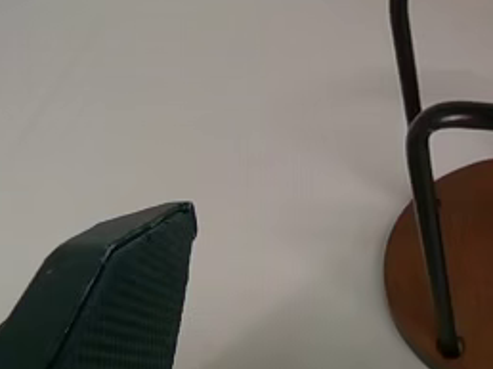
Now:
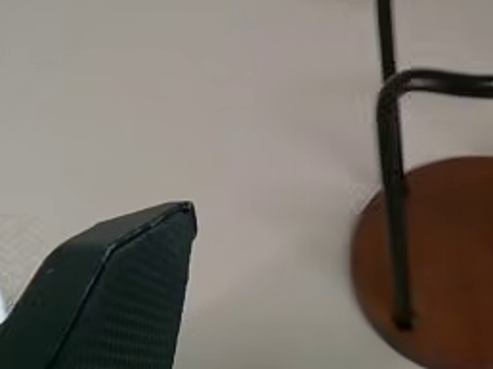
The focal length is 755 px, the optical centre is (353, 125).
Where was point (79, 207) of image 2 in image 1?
hidden
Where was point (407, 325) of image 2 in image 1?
[454, 352]
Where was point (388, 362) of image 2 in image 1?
out of view
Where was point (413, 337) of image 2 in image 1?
[460, 363]
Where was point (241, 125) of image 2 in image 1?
[252, 141]
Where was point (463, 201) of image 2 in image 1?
out of view
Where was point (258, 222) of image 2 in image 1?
[281, 247]
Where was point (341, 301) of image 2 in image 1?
[376, 326]
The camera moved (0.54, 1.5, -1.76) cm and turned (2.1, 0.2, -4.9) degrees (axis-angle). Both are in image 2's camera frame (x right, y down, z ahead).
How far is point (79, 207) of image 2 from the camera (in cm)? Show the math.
In image 1: hidden, so can't triangulate
Depth ≈ 31.5 cm
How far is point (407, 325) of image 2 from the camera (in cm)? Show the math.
In image 1: (454, 352)
Lens distortion: small
Without the rotation = (454, 352) rotated by (-2.1, -0.2, 4.9) degrees = (431, 390)
Shift in y = 390 − 325 = 65 px
Pixels from centre = 390 − 125 = 265 px
Depth = (focal length × move down − pixels from centre × move ahead) / shift = (755 × 1.5 − 265 × (-1.76)) / 65 = (1132.5 − (-466.4)) / 65 = 1598.9 / 65 = 24.6 cm
